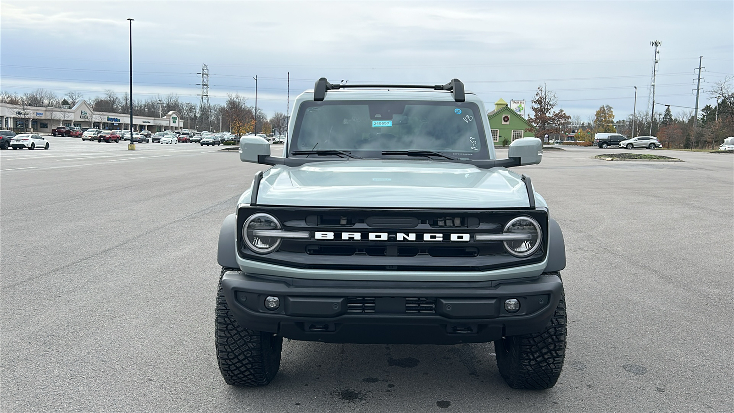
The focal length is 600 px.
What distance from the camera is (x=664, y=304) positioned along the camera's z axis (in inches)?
223

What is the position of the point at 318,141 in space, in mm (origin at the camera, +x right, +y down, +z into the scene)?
(-383, -509, 4695)

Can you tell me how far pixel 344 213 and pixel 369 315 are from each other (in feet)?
1.80

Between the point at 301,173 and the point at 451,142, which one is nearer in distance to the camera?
the point at 301,173

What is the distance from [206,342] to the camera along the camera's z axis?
445 cm

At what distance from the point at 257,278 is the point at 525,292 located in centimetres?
142

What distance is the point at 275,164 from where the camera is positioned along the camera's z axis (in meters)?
4.40

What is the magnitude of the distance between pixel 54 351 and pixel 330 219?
2.43 metres

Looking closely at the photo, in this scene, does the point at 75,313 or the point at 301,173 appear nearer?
the point at 301,173

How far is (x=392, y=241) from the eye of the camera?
125 inches

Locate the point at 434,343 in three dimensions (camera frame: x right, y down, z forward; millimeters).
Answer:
(361, 730, 3189)

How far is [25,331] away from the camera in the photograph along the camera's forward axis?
4602mm

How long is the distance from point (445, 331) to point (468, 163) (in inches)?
63.7

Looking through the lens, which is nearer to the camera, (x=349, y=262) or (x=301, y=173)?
(x=349, y=262)

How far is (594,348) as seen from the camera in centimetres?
446

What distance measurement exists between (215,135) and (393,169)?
77.5 m

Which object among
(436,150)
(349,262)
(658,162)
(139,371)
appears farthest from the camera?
(658,162)

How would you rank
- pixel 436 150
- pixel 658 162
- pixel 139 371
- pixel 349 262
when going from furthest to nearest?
pixel 658 162, pixel 436 150, pixel 139 371, pixel 349 262

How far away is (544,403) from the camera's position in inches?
139

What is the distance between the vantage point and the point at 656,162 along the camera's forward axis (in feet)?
109

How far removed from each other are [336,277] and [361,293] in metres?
0.17

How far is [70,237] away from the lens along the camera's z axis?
8602 millimetres

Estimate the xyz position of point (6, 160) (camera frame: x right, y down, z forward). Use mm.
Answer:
(-16788, -2148, 27891)
